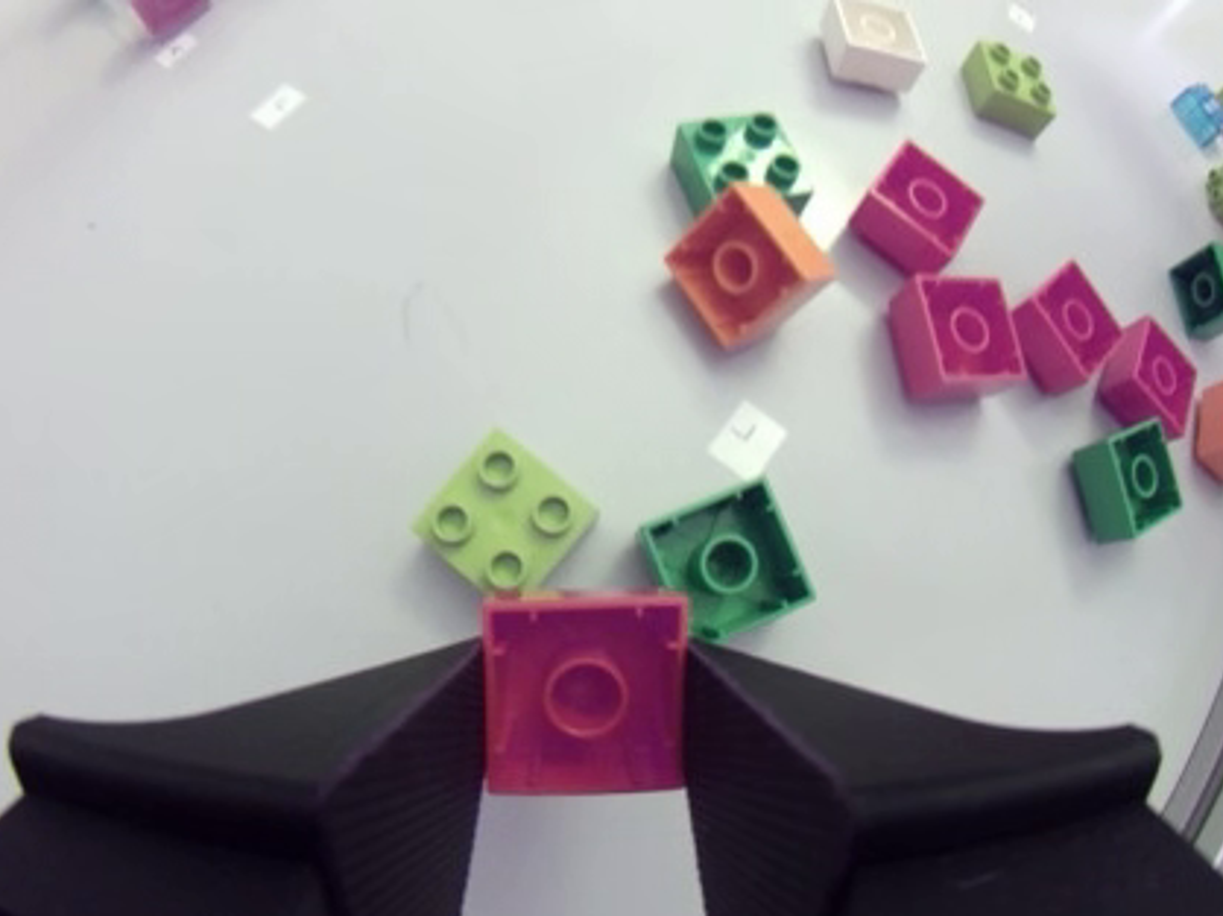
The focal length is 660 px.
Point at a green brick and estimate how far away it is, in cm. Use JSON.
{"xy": [732, 557], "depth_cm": 15.3}
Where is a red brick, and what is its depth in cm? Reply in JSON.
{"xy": [586, 695], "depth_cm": 10.0}
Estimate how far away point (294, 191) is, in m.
0.19
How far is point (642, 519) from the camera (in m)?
0.17
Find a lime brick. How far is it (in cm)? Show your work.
Position in the image: (504, 510)
Edges: (451, 476), (557, 567)
Size in pixels = √((557 − 451)² + (567 − 476)²) = 140 px
True size ≈ 3.2 cm
Depth = focal length × true size / size in pixels = 660 × 3.2 / 140 = 15.1 cm
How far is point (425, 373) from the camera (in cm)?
17.6
